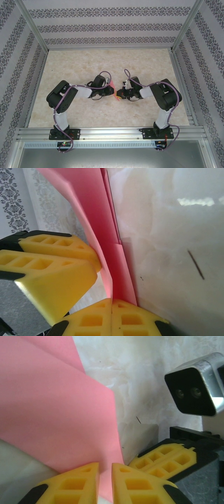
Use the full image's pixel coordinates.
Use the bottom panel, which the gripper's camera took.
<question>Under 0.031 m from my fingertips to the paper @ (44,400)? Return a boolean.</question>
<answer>false</answer>
